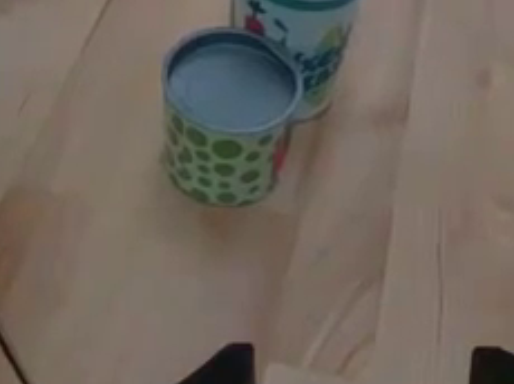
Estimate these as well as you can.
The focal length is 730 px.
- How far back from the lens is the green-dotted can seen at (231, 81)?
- 33.2 cm
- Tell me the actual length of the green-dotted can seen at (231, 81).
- 8.2 cm
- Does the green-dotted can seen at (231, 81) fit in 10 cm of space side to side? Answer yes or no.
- Yes
